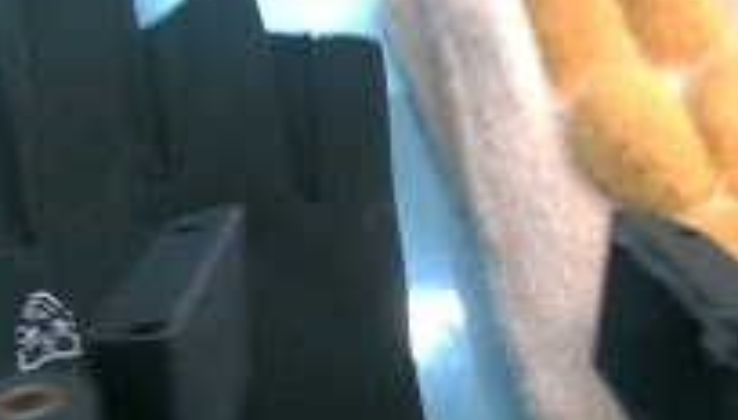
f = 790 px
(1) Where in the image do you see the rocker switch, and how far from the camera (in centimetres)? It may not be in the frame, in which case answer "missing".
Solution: missing
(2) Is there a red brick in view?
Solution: no
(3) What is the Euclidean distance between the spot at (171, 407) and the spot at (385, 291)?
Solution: approximately 6.3 centimeters
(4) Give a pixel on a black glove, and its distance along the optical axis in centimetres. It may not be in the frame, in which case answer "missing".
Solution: (153, 197), 14.2 centimeters
